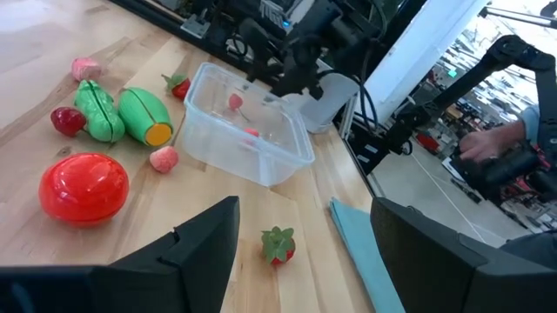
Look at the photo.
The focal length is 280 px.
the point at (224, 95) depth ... 0.45 m
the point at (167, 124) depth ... 0.31 m
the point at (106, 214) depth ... 0.21 m
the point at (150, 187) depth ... 0.28 m
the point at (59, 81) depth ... 0.32 m
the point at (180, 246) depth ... 0.07 m
